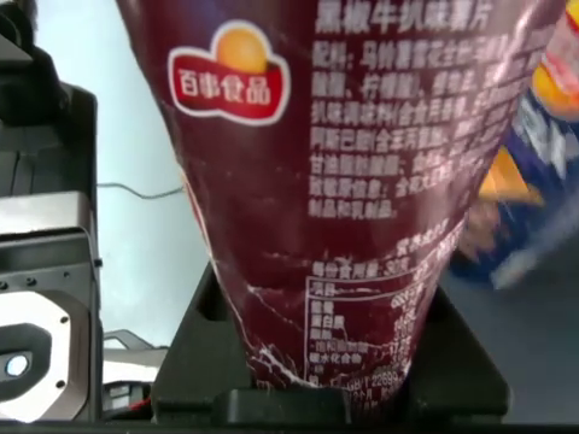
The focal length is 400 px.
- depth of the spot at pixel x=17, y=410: 29.5 cm
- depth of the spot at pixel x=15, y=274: 36.8 cm
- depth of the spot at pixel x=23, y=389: 31.1 cm
